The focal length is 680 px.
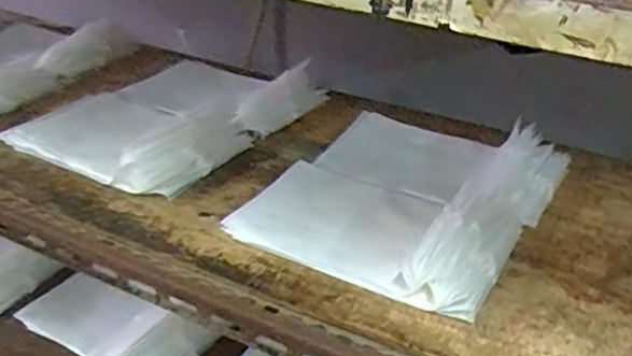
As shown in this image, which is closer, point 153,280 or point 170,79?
point 153,280

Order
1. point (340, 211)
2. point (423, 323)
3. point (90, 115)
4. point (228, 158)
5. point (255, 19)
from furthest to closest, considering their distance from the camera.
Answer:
point (255, 19) > point (90, 115) > point (228, 158) > point (340, 211) > point (423, 323)

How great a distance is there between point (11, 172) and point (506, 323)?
61.0 cm

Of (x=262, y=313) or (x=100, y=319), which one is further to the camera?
(x=100, y=319)

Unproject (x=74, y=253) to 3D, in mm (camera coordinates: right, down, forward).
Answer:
(-258, 81, 734)

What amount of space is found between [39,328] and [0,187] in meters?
0.319

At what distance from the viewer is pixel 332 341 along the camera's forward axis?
0.610 metres

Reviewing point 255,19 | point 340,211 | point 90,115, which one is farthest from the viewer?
point 255,19

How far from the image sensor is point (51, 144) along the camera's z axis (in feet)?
3.136

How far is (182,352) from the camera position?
970mm

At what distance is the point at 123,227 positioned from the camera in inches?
29.04

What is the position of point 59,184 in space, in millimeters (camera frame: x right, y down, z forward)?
(-306, 8, 820)

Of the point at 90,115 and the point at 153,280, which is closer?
the point at 153,280

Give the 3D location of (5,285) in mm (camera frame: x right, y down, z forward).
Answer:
(-500, 174, 1106)

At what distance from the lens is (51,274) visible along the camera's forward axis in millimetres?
1114

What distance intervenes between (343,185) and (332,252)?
0.365 ft

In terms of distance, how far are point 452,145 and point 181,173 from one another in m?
0.354

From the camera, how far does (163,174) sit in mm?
818

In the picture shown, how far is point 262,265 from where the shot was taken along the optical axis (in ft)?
2.239

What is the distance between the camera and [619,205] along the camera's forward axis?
0.819m

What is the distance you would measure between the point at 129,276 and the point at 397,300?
0.893 feet

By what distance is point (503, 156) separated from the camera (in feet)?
2.764

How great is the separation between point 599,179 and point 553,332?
0.331 m
